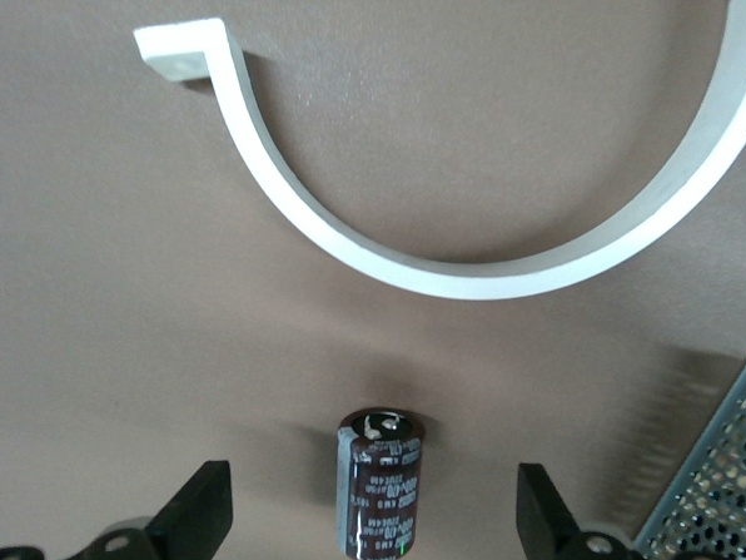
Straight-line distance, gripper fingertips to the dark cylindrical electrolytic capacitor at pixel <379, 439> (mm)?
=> 17 millimetres
